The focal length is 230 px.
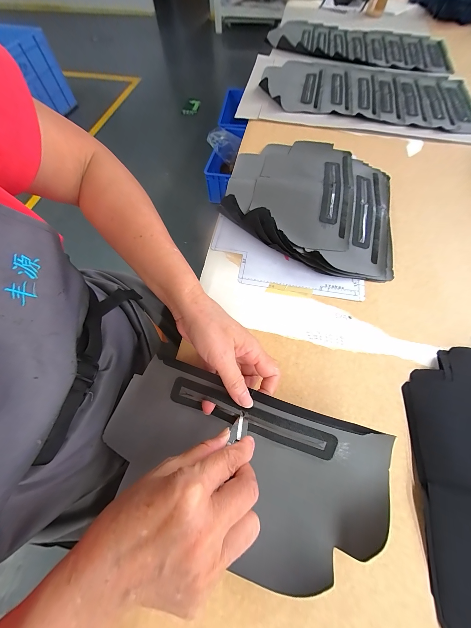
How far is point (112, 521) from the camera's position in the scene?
153 millimetres

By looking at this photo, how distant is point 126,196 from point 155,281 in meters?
0.10

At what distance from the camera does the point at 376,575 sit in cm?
21.2

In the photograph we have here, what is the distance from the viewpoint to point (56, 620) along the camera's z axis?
0.447ft

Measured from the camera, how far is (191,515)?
14.5 centimetres

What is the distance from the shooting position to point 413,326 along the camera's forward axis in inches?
12.69

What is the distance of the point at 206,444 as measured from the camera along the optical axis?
0.677 feet

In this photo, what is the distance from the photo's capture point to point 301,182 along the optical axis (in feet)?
1.41

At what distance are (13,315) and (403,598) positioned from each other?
0.41 meters

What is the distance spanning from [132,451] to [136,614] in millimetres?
127

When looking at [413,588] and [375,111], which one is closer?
[413,588]

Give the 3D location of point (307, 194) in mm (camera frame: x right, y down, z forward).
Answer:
(127, -211, 405)

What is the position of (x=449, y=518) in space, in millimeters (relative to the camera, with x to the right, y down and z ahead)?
(206, 197, 222)

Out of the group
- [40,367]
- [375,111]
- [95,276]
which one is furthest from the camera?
[375,111]

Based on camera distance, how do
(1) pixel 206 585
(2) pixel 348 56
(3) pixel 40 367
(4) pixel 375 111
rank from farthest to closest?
(2) pixel 348 56 → (4) pixel 375 111 → (3) pixel 40 367 → (1) pixel 206 585

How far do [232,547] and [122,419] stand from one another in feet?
0.57

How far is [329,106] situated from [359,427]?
0.73 metres

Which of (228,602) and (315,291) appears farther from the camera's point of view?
(315,291)

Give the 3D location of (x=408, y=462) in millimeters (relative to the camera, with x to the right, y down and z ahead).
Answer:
(189, 162, 252)

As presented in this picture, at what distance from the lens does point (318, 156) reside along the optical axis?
472 millimetres

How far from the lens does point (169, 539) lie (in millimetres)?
141

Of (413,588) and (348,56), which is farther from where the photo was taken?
(348,56)

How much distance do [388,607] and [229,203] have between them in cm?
50.0
